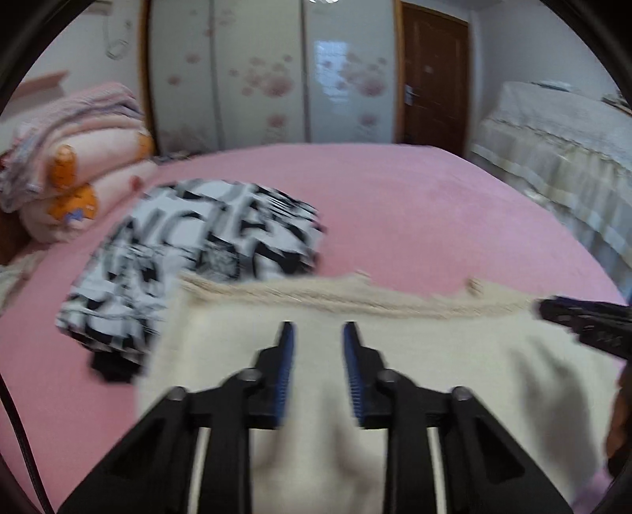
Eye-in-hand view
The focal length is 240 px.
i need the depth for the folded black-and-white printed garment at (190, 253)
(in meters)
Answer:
0.230 m
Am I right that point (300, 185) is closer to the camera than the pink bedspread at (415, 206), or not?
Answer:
No
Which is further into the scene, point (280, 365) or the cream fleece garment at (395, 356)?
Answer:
The cream fleece garment at (395, 356)
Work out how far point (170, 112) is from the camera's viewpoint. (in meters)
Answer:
1.494 m
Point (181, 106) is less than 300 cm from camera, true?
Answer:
Yes
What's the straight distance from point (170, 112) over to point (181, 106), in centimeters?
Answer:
11.5 cm
